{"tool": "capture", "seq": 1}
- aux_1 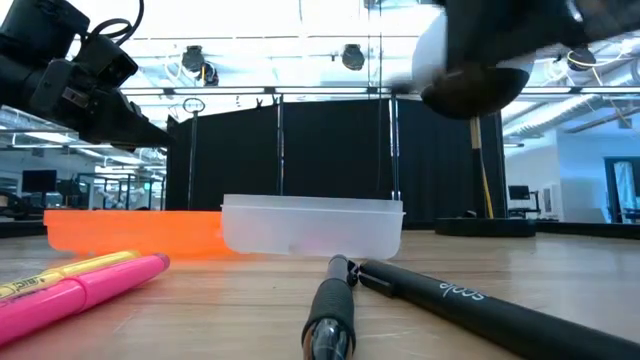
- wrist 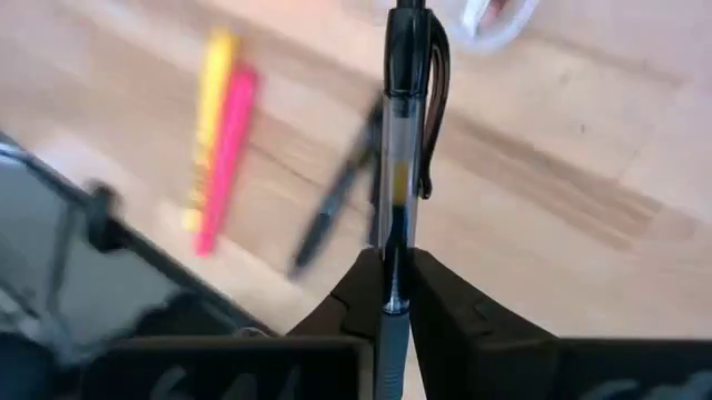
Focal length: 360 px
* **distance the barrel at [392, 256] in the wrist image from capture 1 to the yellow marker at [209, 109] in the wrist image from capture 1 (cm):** 16.6
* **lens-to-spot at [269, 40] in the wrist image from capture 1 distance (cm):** 20.7
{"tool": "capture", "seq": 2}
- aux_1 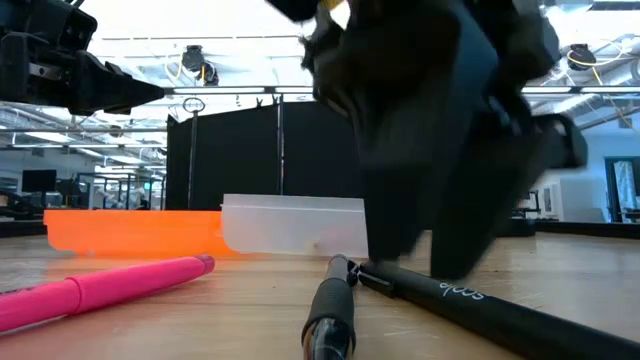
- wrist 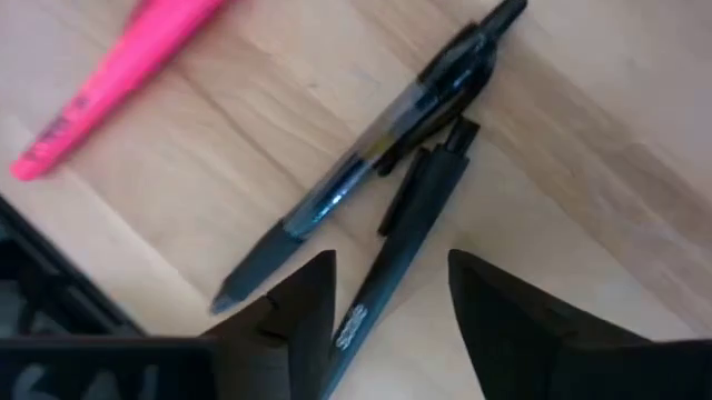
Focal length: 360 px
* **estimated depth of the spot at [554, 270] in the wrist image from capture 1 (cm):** 17.1
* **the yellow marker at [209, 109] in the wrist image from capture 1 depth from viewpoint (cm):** 21.1
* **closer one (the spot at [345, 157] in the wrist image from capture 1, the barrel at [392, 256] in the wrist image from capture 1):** barrel at [392, 256] in the wrist image from capture 1
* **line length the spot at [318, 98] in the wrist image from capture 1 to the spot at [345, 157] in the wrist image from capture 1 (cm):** 3.6
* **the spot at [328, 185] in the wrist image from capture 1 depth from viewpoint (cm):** 20.7
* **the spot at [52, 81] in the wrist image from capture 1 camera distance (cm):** 27.8
